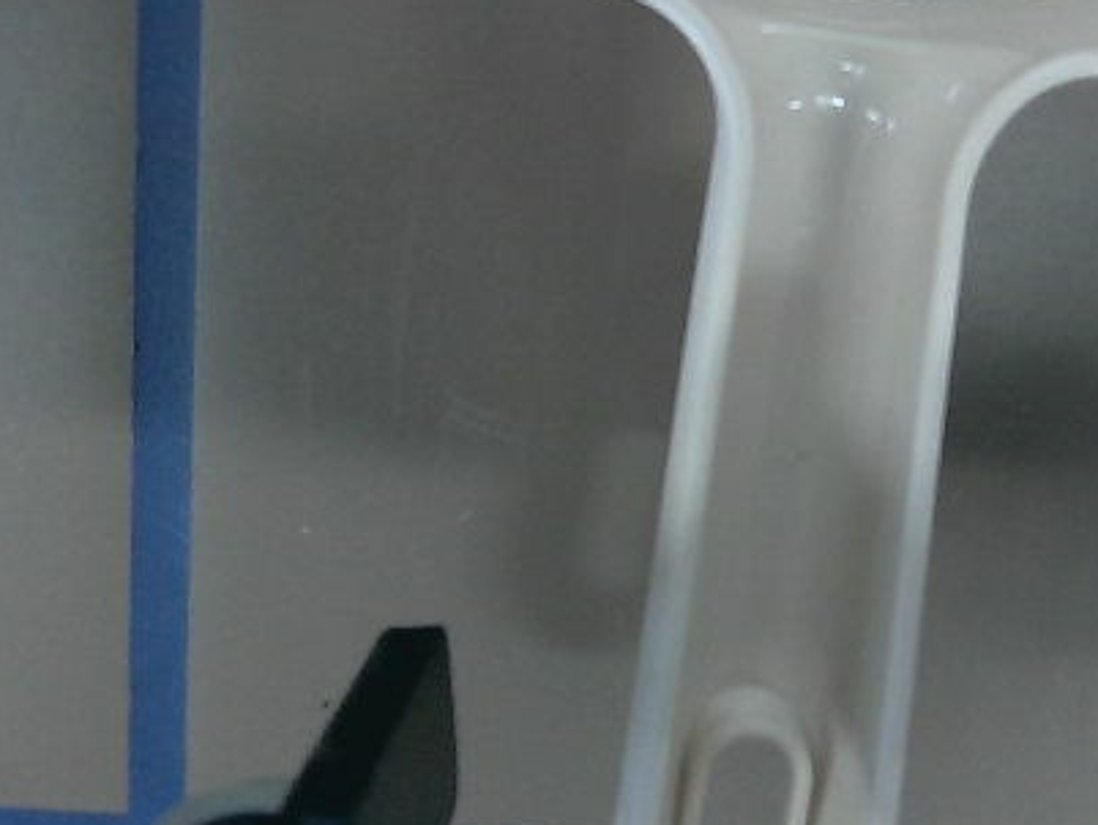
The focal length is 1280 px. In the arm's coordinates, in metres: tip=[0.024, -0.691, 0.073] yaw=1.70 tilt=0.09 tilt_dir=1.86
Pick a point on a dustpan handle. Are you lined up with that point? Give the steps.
Dustpan handle: at (801, 504)
Where the gripper would land: (831, 642)
Offset right in the picture ≈ -0.004 m
Offset up in the picture ≈ 0.020 m
Picture right, in the arm's axes = (cos(yaw), sin(yaw)) = (cos(1.70), sin(1.70)) = (-0.129, 0.992)
Picture up, in the arm's axes = (-sin(yaw), cos(yaw)) = (-0.992, -0.129)
Move = offset right * picture right + offset up * picture up = -0.004 * (-0.129, 0.992) + 0.020 * (-0.992, -0.129) = (-0.019, -0.007) m
Target = tip + move = (0.024, -0.691) + (-0.019, -0.007) = (0.005, -0.698) m
Length of the move = sqrt((-0.019)^2 + (-0.007)^2) = 0.02025 m
Lined up (within 0.02 m)? 0.02025 >= 0.02, so no
